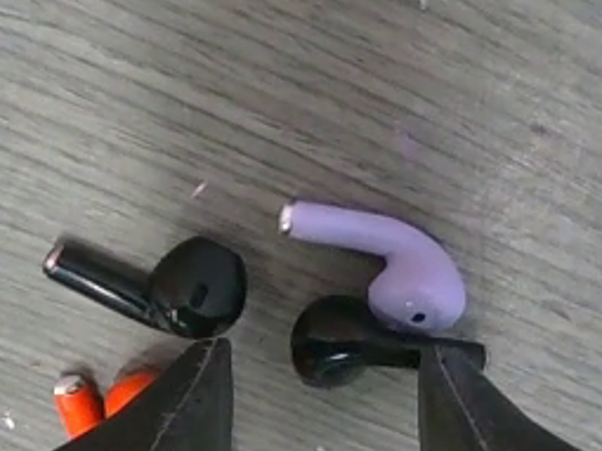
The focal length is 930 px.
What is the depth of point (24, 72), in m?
0.144
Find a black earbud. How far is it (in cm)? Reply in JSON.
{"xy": [194, 289], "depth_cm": 14.9}
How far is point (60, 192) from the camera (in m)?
0.151
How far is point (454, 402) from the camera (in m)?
0.113
